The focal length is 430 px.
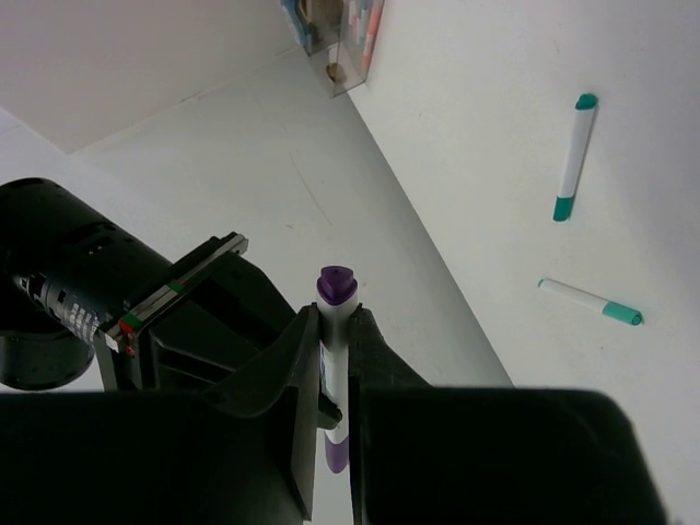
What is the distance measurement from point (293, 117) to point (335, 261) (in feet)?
1.021

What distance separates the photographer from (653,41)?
0.805ft

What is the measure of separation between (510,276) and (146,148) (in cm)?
72.0

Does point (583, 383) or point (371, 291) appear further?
point (371, 291)

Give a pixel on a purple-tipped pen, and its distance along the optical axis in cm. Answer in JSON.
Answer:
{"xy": [334, 366], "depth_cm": 15.8}

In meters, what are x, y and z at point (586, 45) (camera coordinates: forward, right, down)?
(0.286, 0.157, -0.147)

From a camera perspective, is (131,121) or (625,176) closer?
(625,176)

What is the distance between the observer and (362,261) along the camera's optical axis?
819 millimetres

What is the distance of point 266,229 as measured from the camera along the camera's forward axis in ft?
2.696

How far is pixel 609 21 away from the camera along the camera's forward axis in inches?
10.37

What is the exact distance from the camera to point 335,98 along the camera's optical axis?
2.896ft

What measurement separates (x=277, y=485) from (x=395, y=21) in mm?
557

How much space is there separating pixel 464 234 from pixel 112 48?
2.065 feet

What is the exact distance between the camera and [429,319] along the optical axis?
0.803 m

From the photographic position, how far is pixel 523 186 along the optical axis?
1.409 ft

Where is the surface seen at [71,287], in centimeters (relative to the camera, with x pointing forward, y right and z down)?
(19.6, -13.1, 1.1)

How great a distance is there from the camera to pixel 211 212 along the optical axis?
82.2cm

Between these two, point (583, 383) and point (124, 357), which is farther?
point (583, 383)
